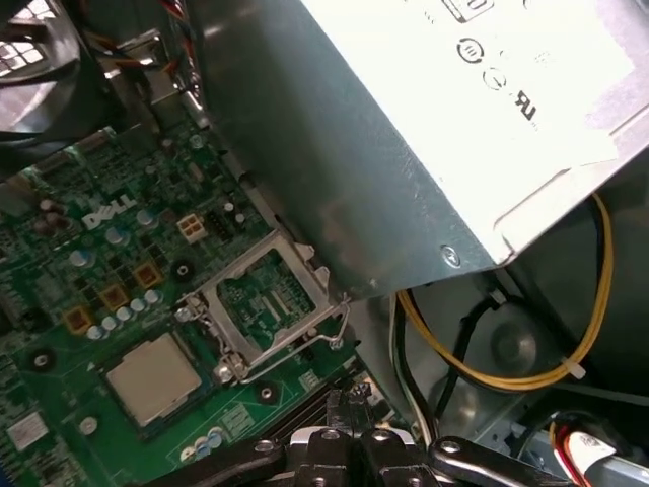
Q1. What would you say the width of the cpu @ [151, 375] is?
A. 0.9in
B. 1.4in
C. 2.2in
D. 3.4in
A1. B.

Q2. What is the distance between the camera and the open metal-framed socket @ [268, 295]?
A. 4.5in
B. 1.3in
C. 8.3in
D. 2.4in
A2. C.

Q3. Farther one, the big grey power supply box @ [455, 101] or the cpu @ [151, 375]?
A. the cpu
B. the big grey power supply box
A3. A.

